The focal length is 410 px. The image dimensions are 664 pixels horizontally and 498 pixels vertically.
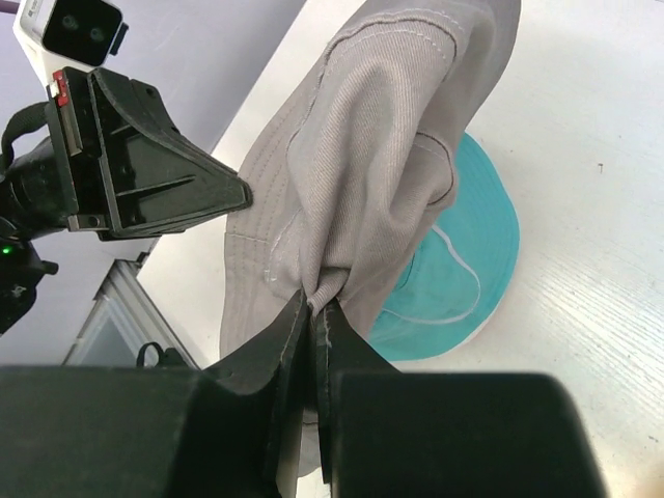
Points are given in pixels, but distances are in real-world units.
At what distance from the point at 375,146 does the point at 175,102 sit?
2.082 ft

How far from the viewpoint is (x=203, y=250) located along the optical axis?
2.231ft

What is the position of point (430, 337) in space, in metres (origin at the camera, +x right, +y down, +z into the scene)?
(0.088, 0.075, 0.367)

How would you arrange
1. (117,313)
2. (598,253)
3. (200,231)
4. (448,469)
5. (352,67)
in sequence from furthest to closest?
(117,313), (200,231), (598,253), (352,67), (448,469)

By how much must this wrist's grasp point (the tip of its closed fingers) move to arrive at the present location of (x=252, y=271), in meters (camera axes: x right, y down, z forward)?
(-0.038, -0.008, 0.077)

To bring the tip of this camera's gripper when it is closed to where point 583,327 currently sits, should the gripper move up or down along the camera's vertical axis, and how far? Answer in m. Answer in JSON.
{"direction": "down", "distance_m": 0.055}

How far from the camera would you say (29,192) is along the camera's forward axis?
0.865 ft

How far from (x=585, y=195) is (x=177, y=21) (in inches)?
22.96

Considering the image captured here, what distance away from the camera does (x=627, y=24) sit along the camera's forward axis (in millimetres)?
422

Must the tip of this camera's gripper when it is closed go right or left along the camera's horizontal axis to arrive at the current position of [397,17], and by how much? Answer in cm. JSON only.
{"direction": "right", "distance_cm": 2.8}

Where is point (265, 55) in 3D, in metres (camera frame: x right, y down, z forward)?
(-0.119, -0.354, 0.715)

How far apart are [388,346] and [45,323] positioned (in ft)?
2.232

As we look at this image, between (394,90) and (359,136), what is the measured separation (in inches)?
0.66

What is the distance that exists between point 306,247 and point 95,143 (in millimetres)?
185

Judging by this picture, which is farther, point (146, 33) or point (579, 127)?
point (146, 33)

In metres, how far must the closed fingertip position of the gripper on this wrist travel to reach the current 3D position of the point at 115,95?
0.187

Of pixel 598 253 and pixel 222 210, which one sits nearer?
pixel 222 210

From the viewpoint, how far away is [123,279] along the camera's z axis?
769 mm

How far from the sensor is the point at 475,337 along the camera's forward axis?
446 mm

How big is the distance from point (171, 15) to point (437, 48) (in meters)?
0.588

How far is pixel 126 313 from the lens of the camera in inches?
29.59

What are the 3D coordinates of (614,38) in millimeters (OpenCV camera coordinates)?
(299, -229, 425)

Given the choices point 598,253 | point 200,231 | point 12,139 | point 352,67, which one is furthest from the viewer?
point 200,231

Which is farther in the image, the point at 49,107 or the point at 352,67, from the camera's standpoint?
the point at 49,107

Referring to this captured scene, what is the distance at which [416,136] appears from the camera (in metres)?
0.136

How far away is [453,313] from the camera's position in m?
0.348

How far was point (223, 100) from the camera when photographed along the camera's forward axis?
713 millimetres
